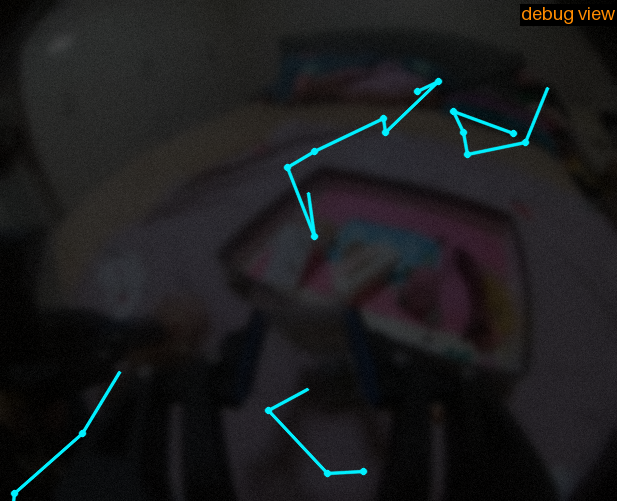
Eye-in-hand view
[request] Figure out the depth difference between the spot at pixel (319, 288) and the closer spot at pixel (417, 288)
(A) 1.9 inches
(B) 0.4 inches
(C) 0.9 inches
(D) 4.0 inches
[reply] A
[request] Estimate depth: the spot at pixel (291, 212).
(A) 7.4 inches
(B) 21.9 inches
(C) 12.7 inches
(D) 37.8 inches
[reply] C
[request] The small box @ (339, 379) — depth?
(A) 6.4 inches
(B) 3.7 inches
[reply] A
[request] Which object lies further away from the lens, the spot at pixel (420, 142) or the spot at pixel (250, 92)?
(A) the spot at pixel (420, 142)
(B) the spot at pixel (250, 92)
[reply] B
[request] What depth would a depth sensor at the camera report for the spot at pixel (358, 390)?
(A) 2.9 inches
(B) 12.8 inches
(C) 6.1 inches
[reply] C
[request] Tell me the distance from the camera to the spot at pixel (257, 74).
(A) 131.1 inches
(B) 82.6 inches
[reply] B
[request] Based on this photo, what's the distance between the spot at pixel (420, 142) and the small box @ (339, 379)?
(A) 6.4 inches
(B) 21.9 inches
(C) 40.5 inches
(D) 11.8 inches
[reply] B
